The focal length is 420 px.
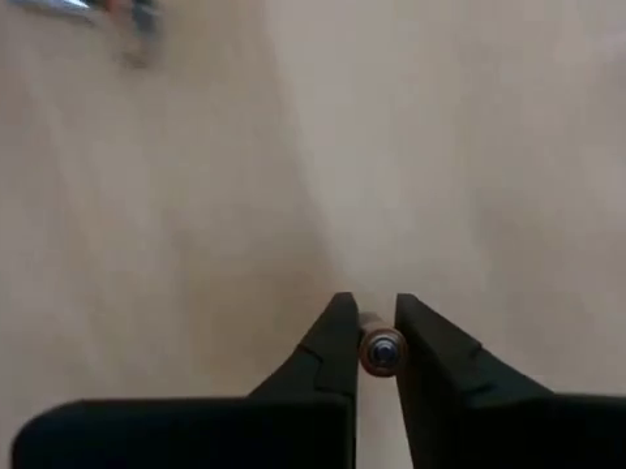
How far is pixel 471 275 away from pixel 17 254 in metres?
0.129

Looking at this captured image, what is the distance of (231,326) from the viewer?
0.120 m

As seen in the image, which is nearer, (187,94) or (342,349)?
(342,349)

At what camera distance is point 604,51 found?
5.15 inches

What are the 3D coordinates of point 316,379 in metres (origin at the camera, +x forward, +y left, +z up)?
(0.062, -0.001, -0.022)

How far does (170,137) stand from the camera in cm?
12.4

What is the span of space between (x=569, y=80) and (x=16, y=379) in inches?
7.32

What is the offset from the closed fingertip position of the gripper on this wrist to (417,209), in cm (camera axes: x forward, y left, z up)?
(1.6, -1.5, 2.7)

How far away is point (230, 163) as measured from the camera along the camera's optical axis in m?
0.124

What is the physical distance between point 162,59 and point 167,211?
0.149ft

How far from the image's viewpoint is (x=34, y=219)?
4.77 inches

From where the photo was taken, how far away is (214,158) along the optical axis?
4.89 inches

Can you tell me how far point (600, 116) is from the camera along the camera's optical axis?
12.9cm

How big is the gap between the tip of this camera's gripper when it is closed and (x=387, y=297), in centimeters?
1.5

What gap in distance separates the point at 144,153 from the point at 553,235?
125 millimetres

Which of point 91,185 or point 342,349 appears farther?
point 91,185

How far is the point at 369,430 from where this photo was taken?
0.119 meters

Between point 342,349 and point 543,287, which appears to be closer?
point 342,349

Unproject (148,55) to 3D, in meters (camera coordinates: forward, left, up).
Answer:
(0.126, 0.048, 0.053)

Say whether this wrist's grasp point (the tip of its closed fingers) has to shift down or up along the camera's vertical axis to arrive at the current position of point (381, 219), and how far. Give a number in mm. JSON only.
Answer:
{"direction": "up", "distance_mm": 24}

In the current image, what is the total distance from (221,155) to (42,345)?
0.235 feet

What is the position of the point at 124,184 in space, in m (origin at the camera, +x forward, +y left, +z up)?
(0.123, 0.053, 0.014)

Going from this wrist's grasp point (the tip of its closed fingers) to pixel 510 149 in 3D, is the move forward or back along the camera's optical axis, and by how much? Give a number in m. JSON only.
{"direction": "forward", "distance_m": 0.019}

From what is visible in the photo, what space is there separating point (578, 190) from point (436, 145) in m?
0.048

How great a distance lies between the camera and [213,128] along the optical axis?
0.125m
